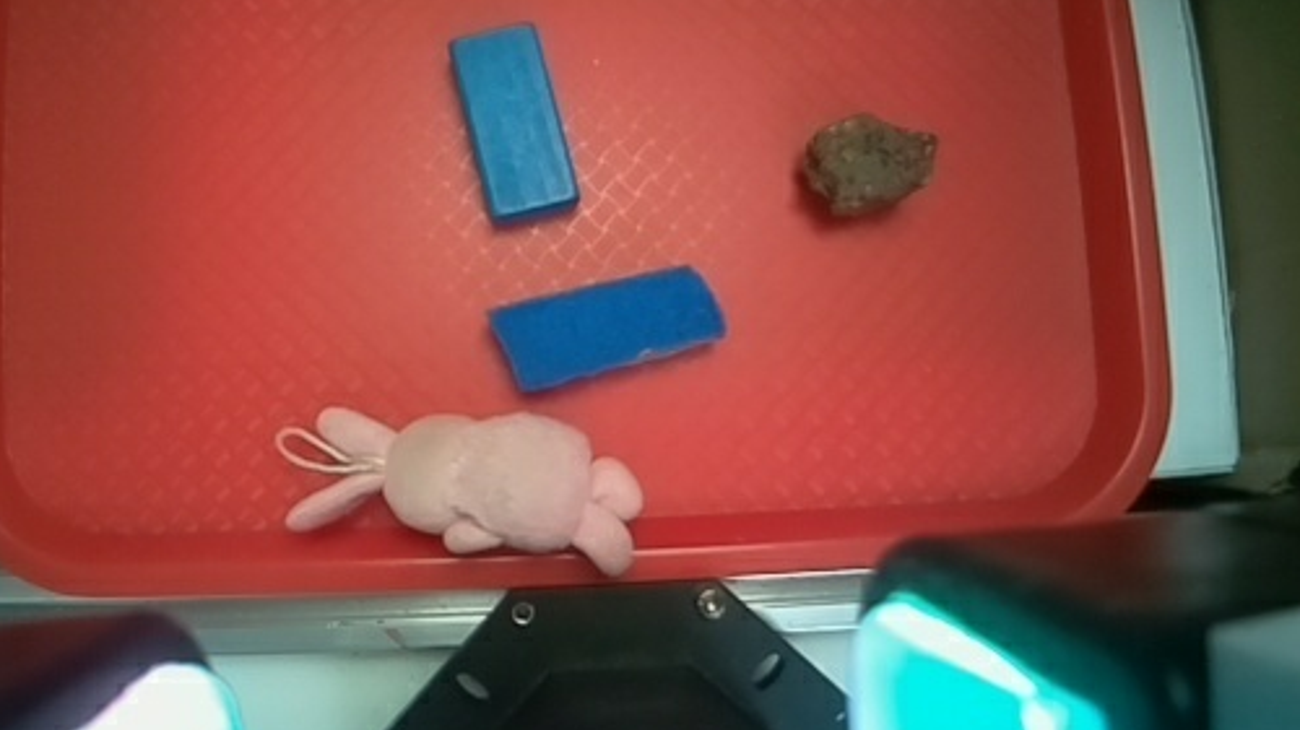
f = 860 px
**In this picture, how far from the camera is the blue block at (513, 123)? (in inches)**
The depth is 11.1 inches.

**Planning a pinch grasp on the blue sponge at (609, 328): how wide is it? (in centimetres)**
That'd be about 2.9 centimetres.

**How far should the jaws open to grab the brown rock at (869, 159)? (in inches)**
Maybe 1.8 inches.

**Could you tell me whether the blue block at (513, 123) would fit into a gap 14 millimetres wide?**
No

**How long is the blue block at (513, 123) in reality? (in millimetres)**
I'd say 64 millimetres.

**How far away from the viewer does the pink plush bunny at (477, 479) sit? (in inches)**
The camera is 9.8 inches from the pink plush bunny at (477, 479).

